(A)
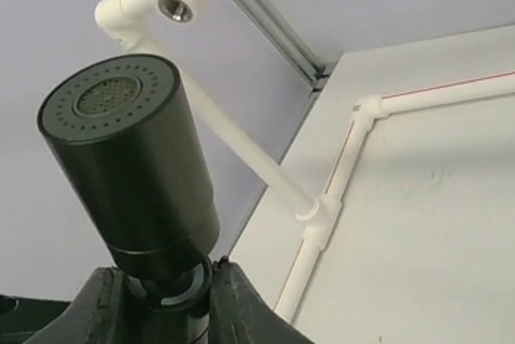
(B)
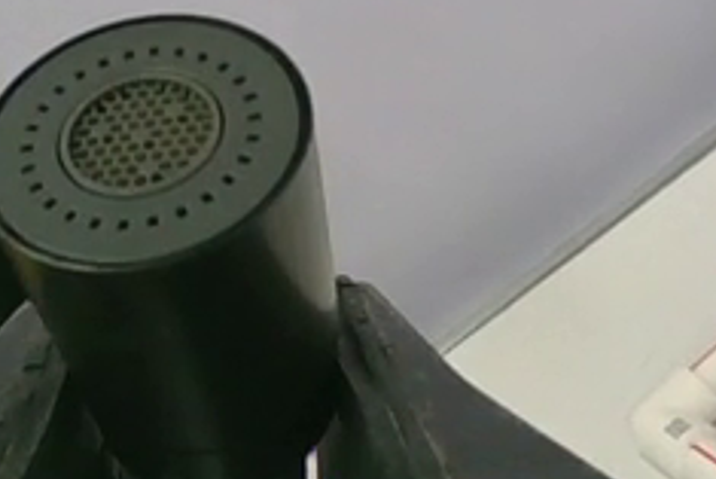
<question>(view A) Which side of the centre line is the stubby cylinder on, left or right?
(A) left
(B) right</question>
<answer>A</answer>
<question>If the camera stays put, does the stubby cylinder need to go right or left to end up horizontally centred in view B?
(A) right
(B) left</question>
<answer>A</answer>
